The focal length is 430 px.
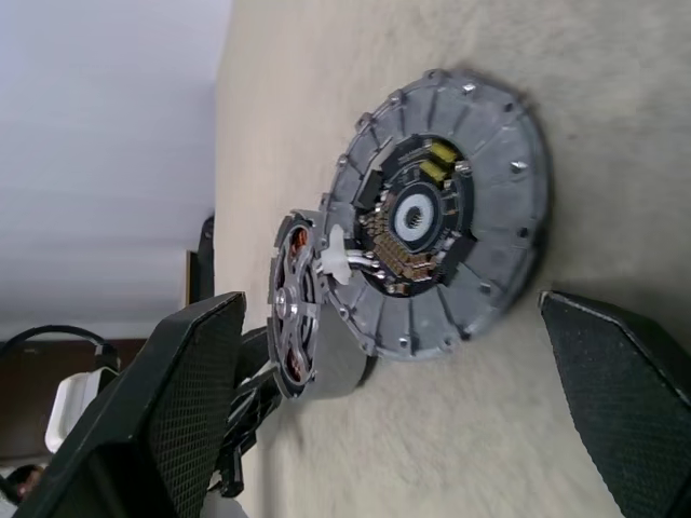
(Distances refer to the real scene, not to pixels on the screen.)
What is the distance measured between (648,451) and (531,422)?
0.124 feet

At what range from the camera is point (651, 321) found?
0.072 meters

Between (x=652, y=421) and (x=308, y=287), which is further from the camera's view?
(x=308, y=287)

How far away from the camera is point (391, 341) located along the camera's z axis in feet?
0.438

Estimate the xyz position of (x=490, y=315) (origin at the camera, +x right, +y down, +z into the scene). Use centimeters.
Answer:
(3.6, 1.4, 10.5)

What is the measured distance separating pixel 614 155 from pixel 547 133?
0.055ft

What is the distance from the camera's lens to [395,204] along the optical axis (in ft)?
0.451

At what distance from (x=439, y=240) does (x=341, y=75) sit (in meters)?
0.137

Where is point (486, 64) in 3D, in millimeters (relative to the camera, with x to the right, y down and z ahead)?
(40, -55, 117)

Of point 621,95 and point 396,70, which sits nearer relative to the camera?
point 621,95

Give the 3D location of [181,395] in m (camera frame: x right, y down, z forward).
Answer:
(-0.025, 0.021, 0.065)

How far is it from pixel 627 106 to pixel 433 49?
76mm

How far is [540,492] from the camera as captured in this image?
0.099 meters

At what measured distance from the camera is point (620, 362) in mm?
71

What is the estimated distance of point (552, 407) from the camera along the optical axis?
9.7 centimetres

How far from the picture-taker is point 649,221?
82 millimetres

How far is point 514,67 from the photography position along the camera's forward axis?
108 millimetres

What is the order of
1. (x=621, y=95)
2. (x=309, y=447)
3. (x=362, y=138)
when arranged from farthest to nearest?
(x=309, y=447) → (x=362, y=138) → (x=621, y=95)

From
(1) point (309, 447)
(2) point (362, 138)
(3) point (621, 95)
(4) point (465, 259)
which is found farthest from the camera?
(1) point (309, 447)

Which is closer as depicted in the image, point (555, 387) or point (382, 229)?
point (555, 387)

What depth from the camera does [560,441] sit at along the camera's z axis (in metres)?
0.095

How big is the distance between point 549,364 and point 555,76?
6.7 centimetres

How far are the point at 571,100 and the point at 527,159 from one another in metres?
0.015
